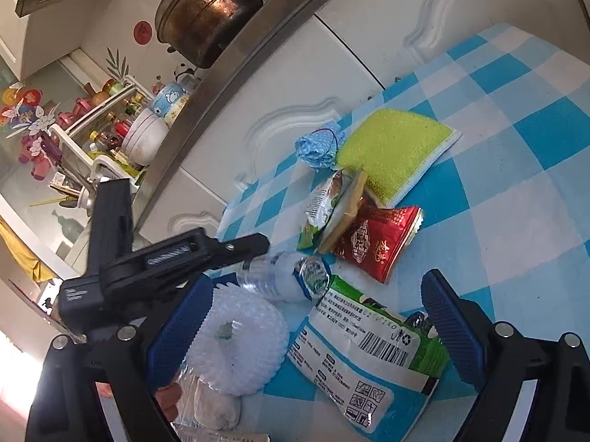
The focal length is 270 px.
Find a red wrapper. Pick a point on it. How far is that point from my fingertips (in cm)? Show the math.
Where the fingertips would meet: at (322, 274), depth ~ 12.9 cm
Red wrapper: at (373, 242), depth ~ 17.8 cm
Ahead = object depth - fingertip depth = 17.8 - 12.9 = 4.9 cm
Right of the fingertips ~ 3.4 cm
Down from the fingertips ~ -0.8 cm
Straight-line distance = sqrt(ahead**2 + right**2 + down**2) = sqrt(4.9**2 + 3.4**2 + (-0.8)**2) = 6.0 cm
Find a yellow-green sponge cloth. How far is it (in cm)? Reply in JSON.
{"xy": [395, 146], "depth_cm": 22.3}
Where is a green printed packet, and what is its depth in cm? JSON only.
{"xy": [380, 363], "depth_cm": 11.4}
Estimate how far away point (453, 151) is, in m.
0.198
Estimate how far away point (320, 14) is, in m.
0.319
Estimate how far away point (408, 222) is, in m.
0.168
